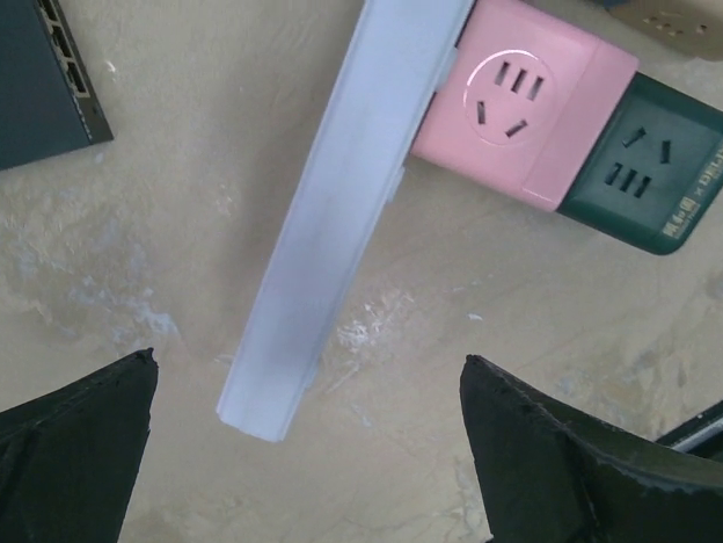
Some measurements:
Please report the left/right offset of the white power strip at pixel (408, 29) from the gripper. Report lengths in cm.

3.0 cm right, roughly.

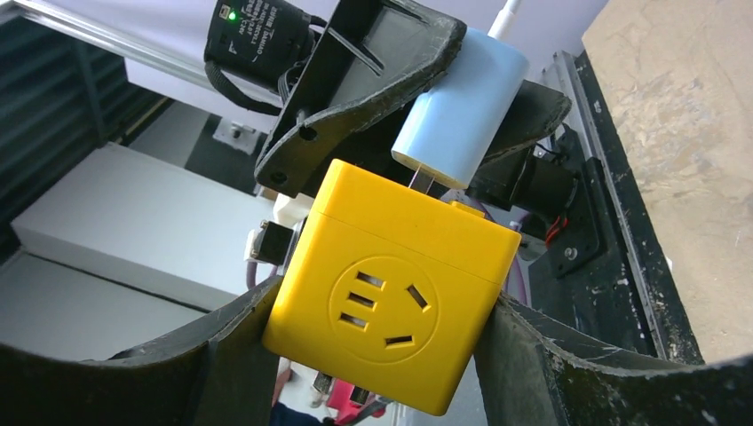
Please report the left/right offset of the yellow cube socket from the gripper. Report lengths in cm.

0.7 cm right, roughly.

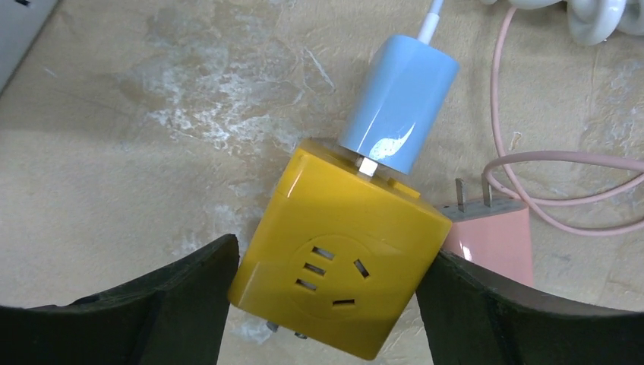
Please report the left/right offset of the white power strip at pixel (23, 22) from the gripper. Report lengths in cm.

12.5 cm left, roughly.

